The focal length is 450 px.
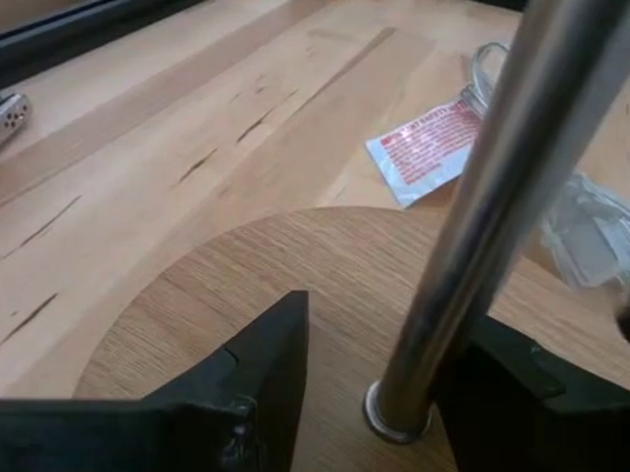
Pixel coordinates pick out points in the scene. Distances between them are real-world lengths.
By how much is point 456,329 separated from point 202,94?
0.241 meters

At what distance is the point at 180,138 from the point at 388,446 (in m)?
0.193

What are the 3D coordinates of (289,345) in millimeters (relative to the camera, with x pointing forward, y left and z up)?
(79, 4, -19)

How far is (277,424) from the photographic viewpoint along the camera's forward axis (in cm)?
7.2

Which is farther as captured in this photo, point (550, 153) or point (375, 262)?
point (375, 262)

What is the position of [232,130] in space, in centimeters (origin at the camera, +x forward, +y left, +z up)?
(24.6, 4.5, 5.8)

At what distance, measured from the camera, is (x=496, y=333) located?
79 mm

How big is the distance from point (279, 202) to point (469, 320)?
0.474 feet

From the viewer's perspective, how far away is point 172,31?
323 millimetres

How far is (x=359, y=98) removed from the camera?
0.898 ft

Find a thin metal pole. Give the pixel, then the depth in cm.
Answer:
[504, 191], 5.3 cm

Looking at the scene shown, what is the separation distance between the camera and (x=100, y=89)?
0.879 ft

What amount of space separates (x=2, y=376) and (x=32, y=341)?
13 mm

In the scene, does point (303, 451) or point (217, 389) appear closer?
point (217, 389)

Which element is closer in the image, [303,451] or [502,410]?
[502,410]

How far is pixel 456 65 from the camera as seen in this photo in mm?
312

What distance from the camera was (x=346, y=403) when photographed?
0.339 feet

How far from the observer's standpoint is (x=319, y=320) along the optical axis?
12.0 cm
